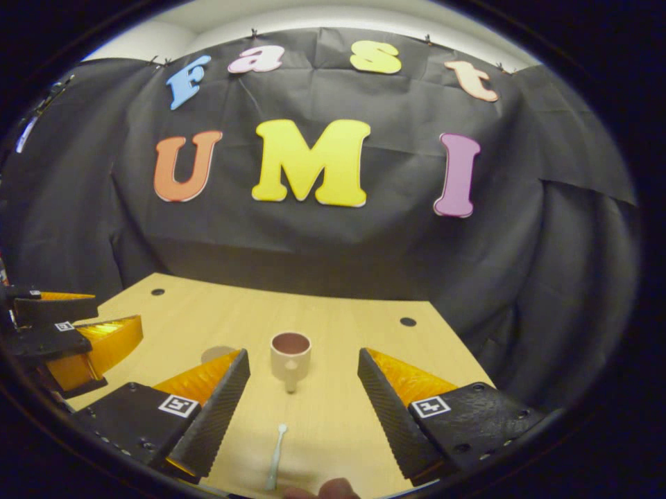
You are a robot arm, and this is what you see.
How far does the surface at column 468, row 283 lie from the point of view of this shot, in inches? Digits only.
28.4
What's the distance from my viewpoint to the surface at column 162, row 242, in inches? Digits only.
26.4
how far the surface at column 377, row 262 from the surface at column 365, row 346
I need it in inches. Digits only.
12.3
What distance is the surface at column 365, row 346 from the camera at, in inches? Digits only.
20.3
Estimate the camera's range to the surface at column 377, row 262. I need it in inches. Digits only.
28.2
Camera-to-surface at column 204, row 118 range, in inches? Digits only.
22.6
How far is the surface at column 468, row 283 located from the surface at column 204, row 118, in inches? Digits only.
47.3
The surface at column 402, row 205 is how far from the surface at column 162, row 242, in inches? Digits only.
34.3
